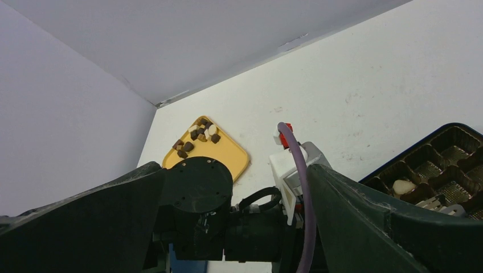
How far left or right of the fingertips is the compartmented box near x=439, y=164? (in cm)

right by 30.8 centimeters

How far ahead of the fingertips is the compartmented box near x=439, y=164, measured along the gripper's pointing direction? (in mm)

123 millimeters

